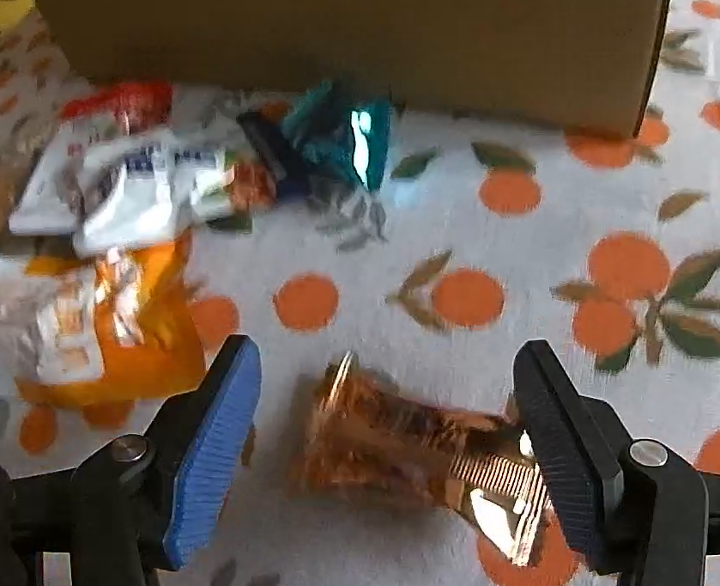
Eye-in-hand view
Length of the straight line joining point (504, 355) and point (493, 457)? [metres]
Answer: 0.038m
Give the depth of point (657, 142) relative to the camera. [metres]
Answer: 0.169m
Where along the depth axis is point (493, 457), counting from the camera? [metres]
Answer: 0.113m
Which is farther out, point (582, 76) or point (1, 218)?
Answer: point (1, 218)
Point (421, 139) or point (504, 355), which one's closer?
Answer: point (504, 355)
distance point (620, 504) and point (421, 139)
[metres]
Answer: 0.152m
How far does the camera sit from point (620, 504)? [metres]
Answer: 0.071m
